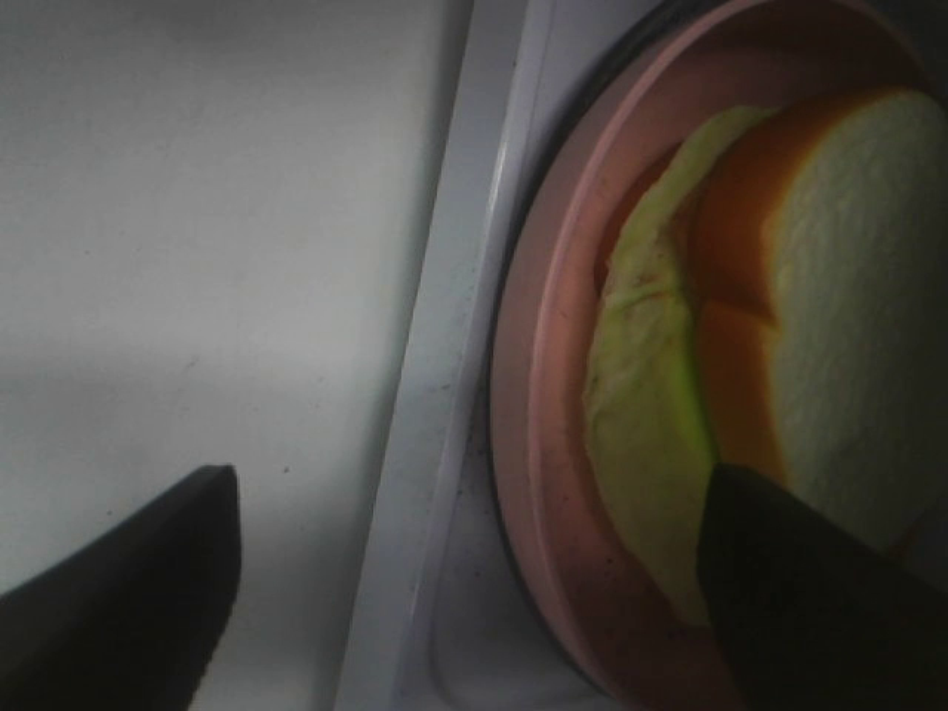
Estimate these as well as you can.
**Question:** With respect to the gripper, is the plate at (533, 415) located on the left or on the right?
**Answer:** right

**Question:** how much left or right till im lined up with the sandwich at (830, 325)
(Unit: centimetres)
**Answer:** right 9.5 cm

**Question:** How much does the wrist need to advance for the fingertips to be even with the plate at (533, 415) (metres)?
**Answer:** 0.039 m

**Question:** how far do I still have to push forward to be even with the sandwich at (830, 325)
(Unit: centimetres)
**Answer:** 7.9 cm

